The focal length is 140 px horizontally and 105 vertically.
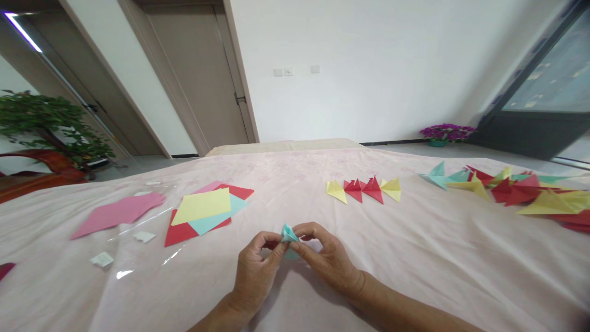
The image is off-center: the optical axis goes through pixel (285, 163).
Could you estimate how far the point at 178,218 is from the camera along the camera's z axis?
1.339 ft

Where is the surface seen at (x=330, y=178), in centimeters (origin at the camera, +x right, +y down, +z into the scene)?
(17.6, 7.6, 56.0)

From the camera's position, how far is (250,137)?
210.9cm

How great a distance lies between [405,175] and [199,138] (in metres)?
2.188

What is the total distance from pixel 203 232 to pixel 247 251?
20.0 centimetres

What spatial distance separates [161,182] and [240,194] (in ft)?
1.274

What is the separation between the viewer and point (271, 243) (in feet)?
0.918

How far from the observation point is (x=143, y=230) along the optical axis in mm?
371

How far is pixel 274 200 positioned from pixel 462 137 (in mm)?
2706

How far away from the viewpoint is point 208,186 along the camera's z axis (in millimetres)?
566

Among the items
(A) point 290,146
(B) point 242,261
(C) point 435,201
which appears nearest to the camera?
(B) point 242,261

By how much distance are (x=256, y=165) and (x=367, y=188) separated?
0.489 m

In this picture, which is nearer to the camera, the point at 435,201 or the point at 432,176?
the point at 435,201

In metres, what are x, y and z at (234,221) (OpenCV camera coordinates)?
(-0.137, 0.206, 0.389)

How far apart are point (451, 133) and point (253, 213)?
2.706 meters

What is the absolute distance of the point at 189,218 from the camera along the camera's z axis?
0.403 m

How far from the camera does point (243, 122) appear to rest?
2.001 m

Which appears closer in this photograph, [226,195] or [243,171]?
[226,195]

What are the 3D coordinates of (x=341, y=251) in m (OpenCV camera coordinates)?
(0.087, 0.179, 0.222)

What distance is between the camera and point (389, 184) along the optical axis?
1.560 ft

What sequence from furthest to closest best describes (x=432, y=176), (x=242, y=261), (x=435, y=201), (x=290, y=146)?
(x=290, y=146), (x=432, y=176), (x=435, y=201), (x=242, y=261)

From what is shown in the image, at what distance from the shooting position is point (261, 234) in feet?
0.817

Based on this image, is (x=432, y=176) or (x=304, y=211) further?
(x=432, y=176)
